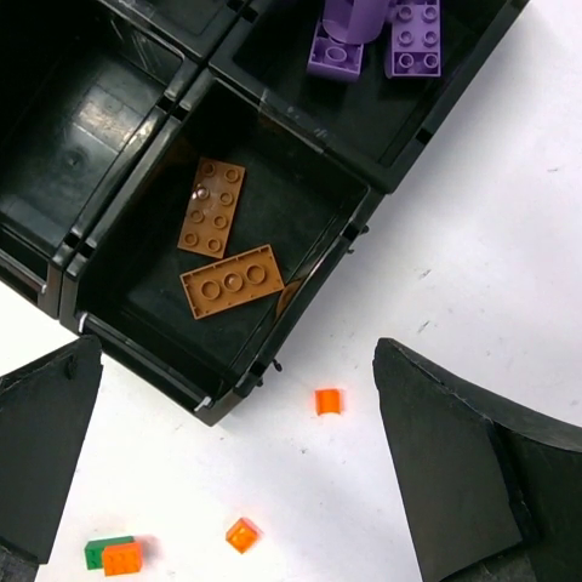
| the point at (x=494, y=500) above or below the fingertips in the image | below |
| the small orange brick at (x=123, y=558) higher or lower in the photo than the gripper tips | lower |
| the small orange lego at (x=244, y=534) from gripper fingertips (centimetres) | 23.8 |
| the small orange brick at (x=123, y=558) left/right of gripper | left |
